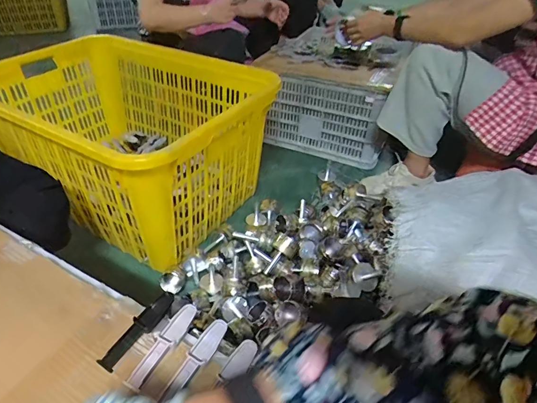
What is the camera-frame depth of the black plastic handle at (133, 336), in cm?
41.3
